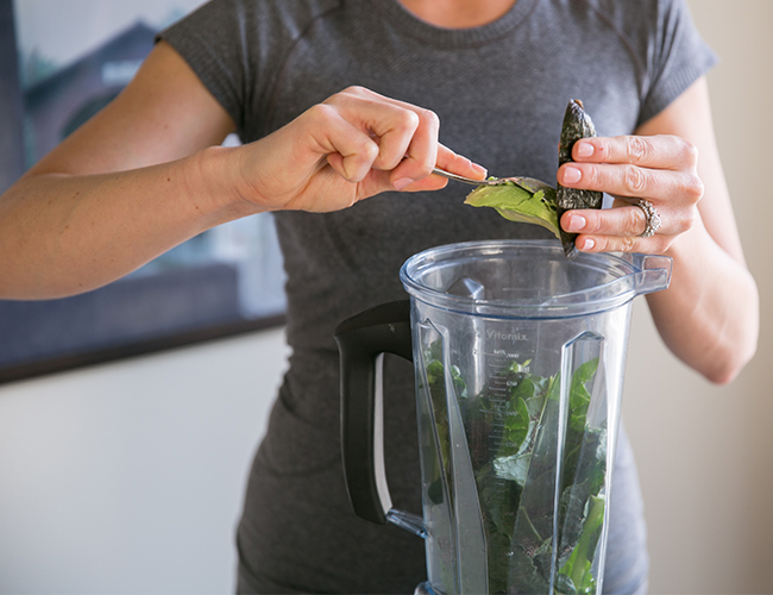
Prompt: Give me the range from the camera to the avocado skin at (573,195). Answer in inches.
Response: Roughly 28.2in from the viewpoint.

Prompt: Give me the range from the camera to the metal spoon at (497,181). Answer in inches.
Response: Roughly 29.1in from the viewpoint.

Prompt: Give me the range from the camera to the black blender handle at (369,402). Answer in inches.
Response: Roughly 30.3in from the viewpoint.

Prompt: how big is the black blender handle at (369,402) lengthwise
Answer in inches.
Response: Estimated 5.6in.

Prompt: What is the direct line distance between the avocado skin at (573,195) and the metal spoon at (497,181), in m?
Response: The distance is about 0.052m.

